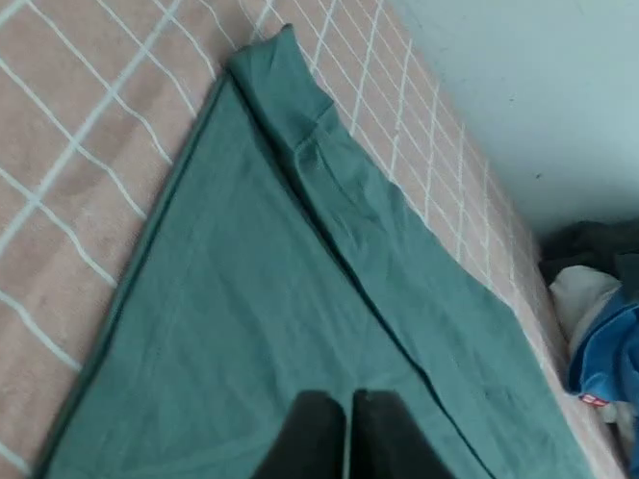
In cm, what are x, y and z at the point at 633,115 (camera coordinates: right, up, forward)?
(28.7, 11.3, 78.9)

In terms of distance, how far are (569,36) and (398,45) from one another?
0.509 feet

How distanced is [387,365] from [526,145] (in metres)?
0.427

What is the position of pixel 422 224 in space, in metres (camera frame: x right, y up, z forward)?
(0.071, 0.010, 0.594)

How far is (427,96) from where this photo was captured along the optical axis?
0.737m

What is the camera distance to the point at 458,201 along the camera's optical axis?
694 millimetres

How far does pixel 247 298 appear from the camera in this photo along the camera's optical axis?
37.3cm

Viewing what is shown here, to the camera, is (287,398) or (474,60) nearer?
(287,398)

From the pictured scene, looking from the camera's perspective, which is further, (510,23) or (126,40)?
(510,23)

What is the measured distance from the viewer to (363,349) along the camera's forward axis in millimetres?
445

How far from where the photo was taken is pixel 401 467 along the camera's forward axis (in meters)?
0.092

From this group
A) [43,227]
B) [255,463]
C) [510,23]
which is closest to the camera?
[43,227]

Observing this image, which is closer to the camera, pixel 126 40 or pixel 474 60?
pixel 126 40

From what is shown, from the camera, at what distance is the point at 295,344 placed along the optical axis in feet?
1.281

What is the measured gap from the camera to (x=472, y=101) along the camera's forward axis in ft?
2.645

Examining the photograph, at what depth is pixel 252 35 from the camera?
0.485 metres

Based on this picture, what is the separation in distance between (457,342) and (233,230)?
0.724ft

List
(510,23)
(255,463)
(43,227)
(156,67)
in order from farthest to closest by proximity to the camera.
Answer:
(510,23) → (156,67) → (255,463) → (43,227)

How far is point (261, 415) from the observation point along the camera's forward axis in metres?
0.349

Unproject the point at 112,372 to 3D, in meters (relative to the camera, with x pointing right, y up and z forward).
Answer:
(-0.068, -0.044, 0.286)

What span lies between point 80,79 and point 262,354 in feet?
0.435

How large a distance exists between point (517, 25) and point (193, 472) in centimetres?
56.9

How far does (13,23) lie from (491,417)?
38.0 cm
